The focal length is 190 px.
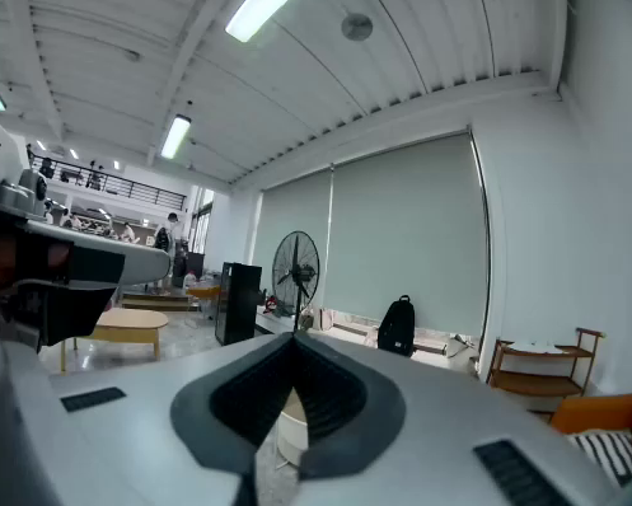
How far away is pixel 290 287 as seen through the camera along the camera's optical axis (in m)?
1.80

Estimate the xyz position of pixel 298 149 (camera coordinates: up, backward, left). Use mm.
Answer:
(1496, -2513, 240)

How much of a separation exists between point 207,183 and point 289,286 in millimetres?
3095

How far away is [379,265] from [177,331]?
2.59 m

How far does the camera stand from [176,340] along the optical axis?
1.82m

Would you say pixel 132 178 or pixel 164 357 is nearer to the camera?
pixel 164 357

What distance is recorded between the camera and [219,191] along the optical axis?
11.985 ft

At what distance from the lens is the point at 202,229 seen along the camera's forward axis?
5.69 metres

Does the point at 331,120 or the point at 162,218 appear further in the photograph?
the point at 162,218

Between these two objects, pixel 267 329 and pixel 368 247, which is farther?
pixel 267 329

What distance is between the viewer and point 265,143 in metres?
2.43

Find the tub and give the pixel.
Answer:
(291, 426)

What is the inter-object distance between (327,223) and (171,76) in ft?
7.79

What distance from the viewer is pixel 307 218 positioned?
8.662 feet

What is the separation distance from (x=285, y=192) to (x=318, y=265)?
6.480 ft

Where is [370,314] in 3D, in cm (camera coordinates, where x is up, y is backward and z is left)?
(-63.0, -190.8, -55.8)

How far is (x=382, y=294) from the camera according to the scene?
6.120 feet

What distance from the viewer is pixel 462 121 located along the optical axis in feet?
4.46
